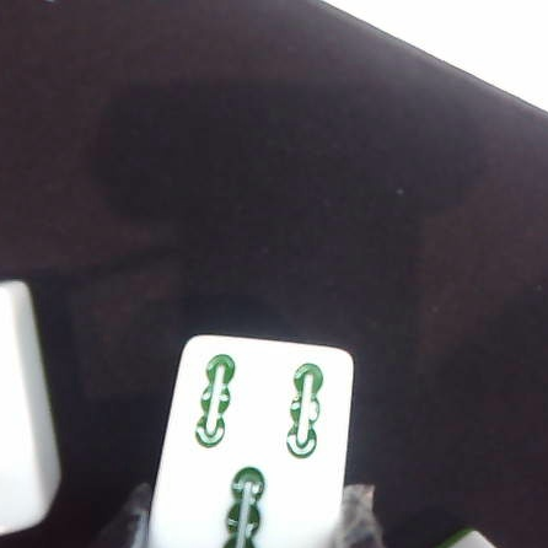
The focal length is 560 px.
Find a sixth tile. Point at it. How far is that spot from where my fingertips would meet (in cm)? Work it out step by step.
Where the fingertips would meet: pixel (243, 519), depth ≈ 9.5 cm
Sixth tile: pixel (253, 461), depth ≈ 9.9 cm
Ahead = object depth - fingertip depth = 9.9 - 9.5 = 0.4 cm
Right of the fingertips ≈ 0.1 cm
Down from the fingertips ≈ -0.9 cm
Straight-line distance = sqrt(ahead^2 + right^2 + down^2) = sqrt(0.4^2 + 0.1^2 + (-0.9)^2) = 1.0 cm
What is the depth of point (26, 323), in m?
0.107
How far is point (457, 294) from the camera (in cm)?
14.0
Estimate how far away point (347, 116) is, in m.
0.128
